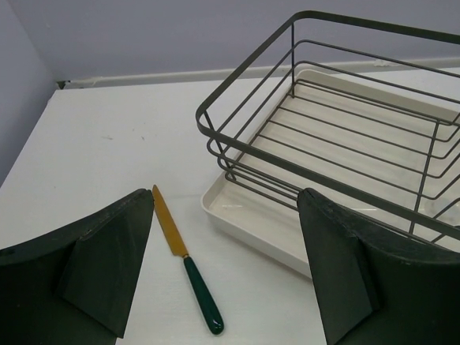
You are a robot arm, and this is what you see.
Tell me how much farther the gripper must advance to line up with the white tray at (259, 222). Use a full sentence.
Projected onto the approach axis, the distance from the fingertips to the white tray comes to 7.6cm.
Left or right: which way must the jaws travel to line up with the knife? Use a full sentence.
Horizontally, the knife is offset from the gripper to the left.
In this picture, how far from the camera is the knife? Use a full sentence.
In this image, the depth of the knife is roughly 29.2cm.
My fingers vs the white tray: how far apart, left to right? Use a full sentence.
Laterally, the white tray lies away from the gripper tips by 3.1cm to the right.
